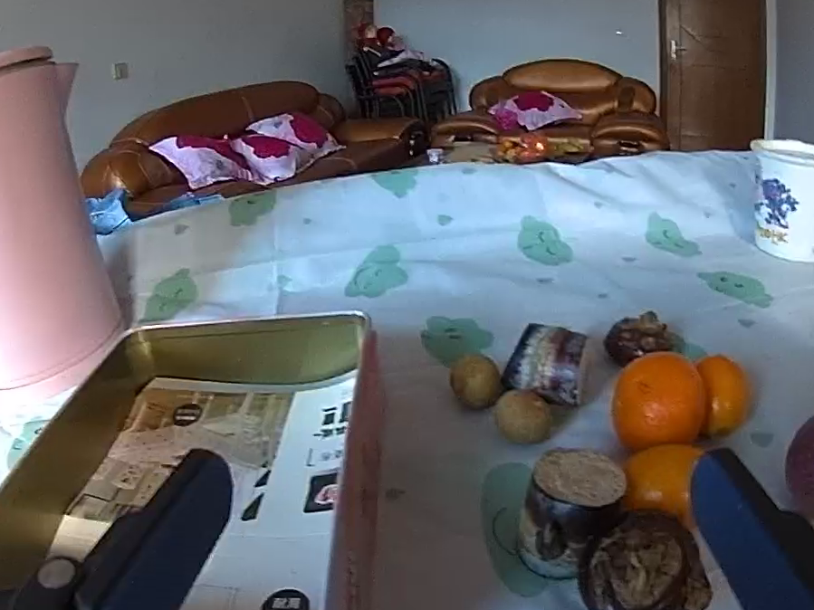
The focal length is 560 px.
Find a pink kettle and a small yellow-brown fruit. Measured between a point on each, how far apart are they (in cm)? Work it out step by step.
Pink kettle: at (29, 311), depth ~ 28.4 cm
Small yellow-brown fruit: at (476, 386), depth ~ 27.1 cm
Difference in the image plane ~ 29.3 cm
Depth difference = 28.4 - 27.1 = 1.3 cm
Distance = sqrt(difference in the image plane**2 + depth difference**2) = sqrt(29.3**2 + 1.3**2) = 29.3 cm
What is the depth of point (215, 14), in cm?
291.6
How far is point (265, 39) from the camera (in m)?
3.392
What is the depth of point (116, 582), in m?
0.061
